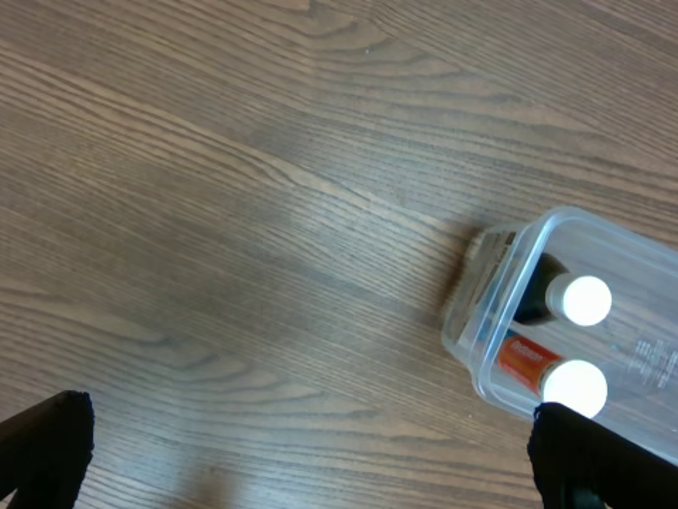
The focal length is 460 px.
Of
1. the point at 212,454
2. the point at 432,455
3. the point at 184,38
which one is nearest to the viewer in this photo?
the point at 184,38

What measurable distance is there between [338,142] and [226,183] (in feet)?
0.30

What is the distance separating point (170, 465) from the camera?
35.8 centimetres

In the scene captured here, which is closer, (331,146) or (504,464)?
(331,146)

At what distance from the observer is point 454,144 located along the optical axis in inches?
14.85

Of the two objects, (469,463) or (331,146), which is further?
(469,463)

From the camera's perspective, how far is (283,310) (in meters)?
0.36

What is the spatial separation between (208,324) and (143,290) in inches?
2.23

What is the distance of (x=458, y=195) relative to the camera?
38.0 centimetres

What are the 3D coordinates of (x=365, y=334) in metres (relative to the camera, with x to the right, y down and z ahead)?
(0.020, 0.065, 0.376)

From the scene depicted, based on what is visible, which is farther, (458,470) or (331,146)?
(458,470)

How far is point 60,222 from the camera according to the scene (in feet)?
1.10

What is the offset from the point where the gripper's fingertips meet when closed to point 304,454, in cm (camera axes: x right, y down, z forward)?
(-2.2, 13.0, 27.9)

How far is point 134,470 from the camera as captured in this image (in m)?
0.35

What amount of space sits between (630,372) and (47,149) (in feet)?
1.68

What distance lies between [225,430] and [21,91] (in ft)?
0.99

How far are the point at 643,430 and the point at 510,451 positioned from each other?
0.12m

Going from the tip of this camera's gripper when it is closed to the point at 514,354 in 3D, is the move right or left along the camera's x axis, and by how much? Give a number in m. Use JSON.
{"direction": "right", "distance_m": 0.120}

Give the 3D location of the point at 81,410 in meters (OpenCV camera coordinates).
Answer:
(-0.052, 0.031, 0.088)

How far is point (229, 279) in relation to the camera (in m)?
0.36

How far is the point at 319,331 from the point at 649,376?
0.29 metres

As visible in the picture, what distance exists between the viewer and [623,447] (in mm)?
75

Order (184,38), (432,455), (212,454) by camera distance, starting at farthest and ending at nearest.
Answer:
(432,455), (212,454), (184,38)

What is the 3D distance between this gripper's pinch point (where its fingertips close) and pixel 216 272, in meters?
0.28

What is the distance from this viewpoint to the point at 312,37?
1.166ft

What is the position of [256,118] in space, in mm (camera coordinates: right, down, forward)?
(-64, -105, 353)

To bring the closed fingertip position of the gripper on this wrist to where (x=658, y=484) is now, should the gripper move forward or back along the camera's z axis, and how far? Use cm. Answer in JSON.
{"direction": "back", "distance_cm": 2.9}
